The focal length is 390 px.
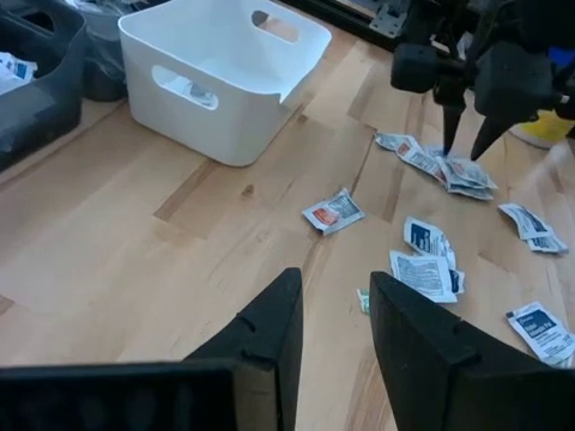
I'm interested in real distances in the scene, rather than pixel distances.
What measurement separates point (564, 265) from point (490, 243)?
92 mm

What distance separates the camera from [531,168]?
53.5 cm

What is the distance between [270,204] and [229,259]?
0.072 m

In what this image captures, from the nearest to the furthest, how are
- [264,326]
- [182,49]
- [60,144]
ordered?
[264,326], [60,144], [182,49]

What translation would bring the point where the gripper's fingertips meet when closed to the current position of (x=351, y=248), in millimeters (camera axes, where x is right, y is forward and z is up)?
(41, 228, -9)

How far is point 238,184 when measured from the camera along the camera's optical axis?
1.155 feet

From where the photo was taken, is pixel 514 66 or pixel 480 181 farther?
pixel 480 181

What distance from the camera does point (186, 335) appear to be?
0.819ft

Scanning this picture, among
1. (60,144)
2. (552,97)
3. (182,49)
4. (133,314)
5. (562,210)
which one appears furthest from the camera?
(562,210)

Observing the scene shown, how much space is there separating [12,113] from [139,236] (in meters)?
0.122

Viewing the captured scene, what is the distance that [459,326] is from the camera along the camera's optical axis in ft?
0.235

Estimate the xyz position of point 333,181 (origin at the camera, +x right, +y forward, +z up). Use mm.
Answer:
(47, 392, 34)

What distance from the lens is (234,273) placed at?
0.950ft

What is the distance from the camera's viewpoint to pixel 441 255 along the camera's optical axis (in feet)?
1.158

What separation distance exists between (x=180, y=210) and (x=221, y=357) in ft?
0.877

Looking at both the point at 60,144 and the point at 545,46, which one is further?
the point at 60,144

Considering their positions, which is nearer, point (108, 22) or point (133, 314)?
point (133, 314)

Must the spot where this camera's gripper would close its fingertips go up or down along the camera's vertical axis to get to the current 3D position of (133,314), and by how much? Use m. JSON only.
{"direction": "down", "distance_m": 0.043}

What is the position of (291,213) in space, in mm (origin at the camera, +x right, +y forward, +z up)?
(4, 346, 2)

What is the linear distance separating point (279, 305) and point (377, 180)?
0.351m

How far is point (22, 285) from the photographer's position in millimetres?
245

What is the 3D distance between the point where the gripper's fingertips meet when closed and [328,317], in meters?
0.185

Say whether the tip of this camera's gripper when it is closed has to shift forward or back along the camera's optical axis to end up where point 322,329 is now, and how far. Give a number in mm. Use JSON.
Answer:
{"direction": "forward", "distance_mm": 168}

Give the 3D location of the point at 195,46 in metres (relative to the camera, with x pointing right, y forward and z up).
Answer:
(-0.104, 0.447, 0.193)

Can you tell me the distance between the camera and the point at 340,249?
13.08 inches

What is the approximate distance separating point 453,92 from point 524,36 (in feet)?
0.259

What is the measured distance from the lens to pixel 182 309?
0.855ft
